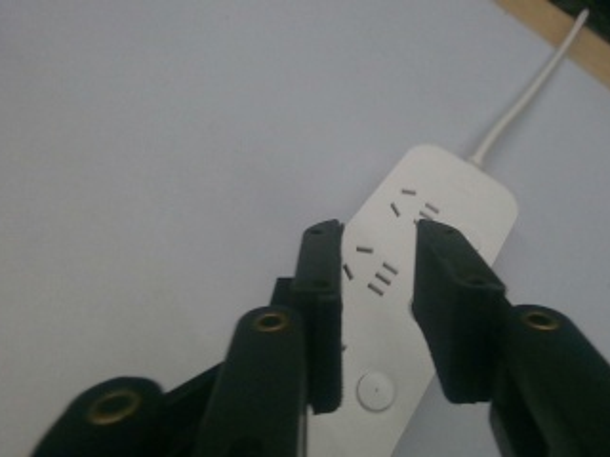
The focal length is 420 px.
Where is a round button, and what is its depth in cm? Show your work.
Position in the image: (374, 387)
Opposite edges: (375, 372), (375, 410)
Apparent size = 410 - 372 = 38 px
Physical size ≈ 1.4 cm
Depth = focal length * physical size / apparent size = 420 * 1.4 / 38 = 15.5 cm
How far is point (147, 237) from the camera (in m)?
0.208
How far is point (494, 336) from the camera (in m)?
0.074
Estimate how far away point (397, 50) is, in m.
0.316
